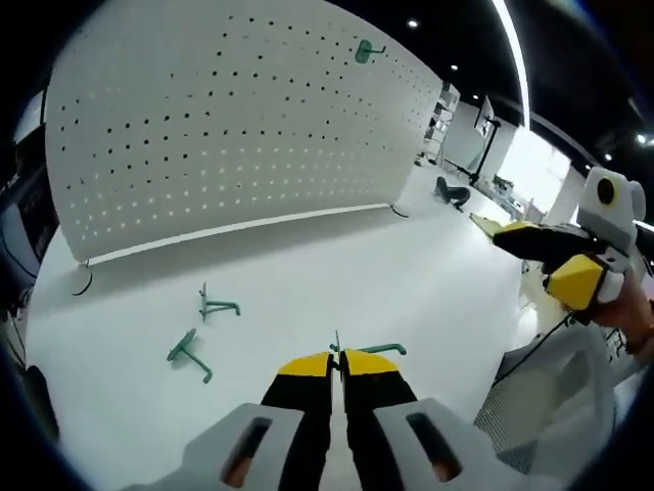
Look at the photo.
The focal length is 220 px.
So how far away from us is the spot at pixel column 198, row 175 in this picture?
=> Estimated at 22.8 centimetres.
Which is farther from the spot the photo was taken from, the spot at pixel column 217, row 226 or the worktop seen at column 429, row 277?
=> The worktop seen at column 429, row 277, by depth.
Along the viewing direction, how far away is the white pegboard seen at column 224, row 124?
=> It's 20.6 centimetres away.
